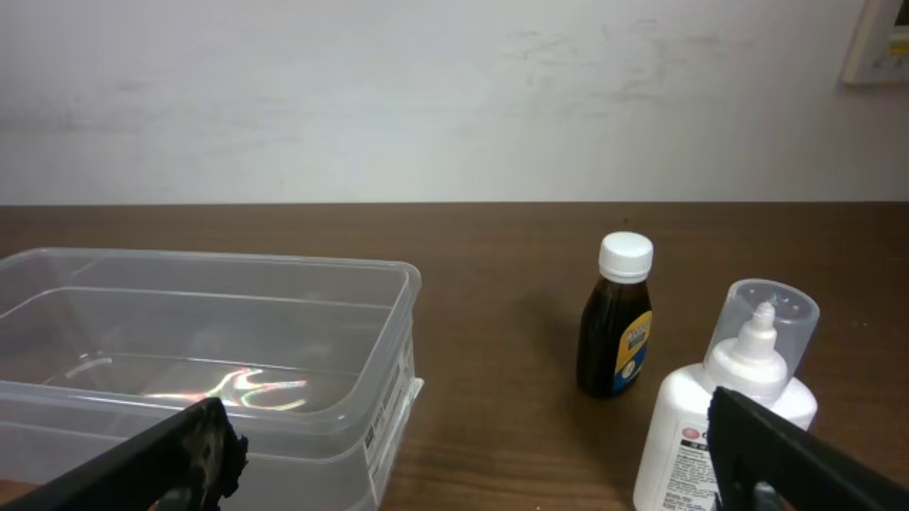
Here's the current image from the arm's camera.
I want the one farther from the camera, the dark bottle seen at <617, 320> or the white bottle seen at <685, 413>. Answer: The dark bottle is farther.
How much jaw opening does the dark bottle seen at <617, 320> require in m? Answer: Roughly 0.043 m.
